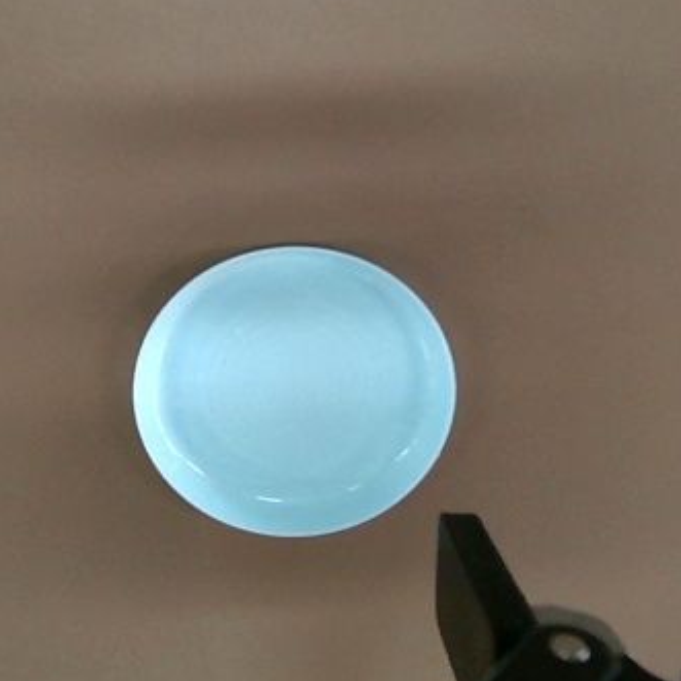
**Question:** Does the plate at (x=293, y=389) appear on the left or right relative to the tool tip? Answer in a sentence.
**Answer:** In the photo, the plate at (x=293, y=389) is found to the right of the gripper.

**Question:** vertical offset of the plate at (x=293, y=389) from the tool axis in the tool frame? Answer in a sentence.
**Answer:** The up/down offset of the plate at (x=293, y=389) from the tool axis, in the end effector's frame, is 6.2 centimeters down.

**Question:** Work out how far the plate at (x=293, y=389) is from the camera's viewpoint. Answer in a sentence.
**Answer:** The scene depth at the plate at (x=293, y=389) is 47.3 centimeters.

